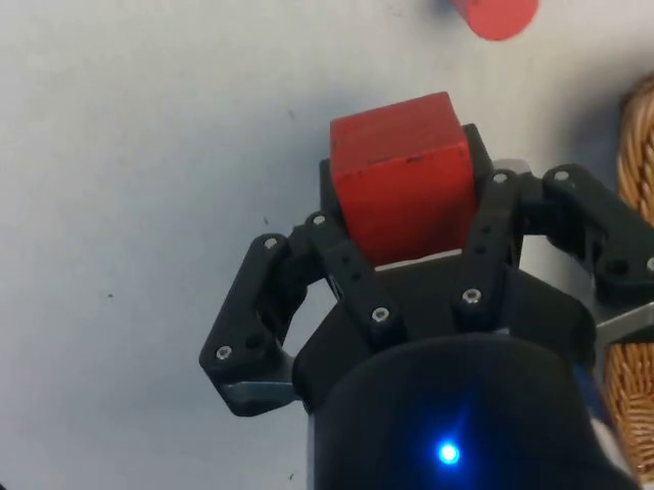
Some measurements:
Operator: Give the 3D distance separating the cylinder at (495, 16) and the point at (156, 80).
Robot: 16.8 centimetres
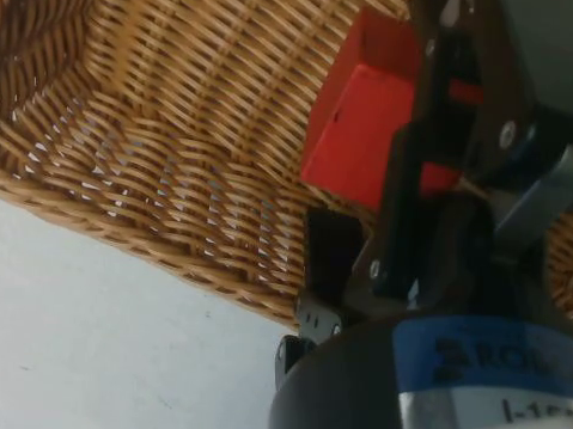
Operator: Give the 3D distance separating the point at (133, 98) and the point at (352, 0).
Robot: 9.8 centimetres
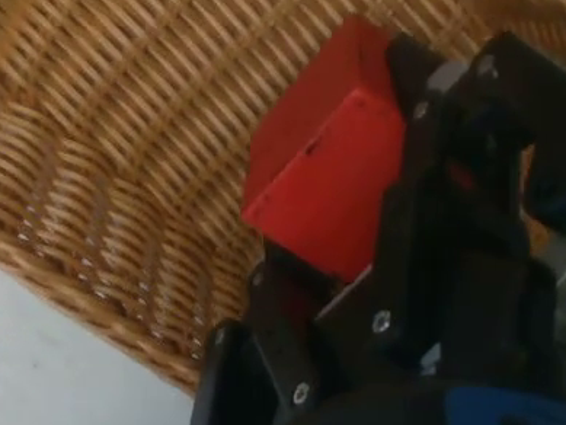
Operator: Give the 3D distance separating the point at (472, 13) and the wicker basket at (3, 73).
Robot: 15.8 centimetres
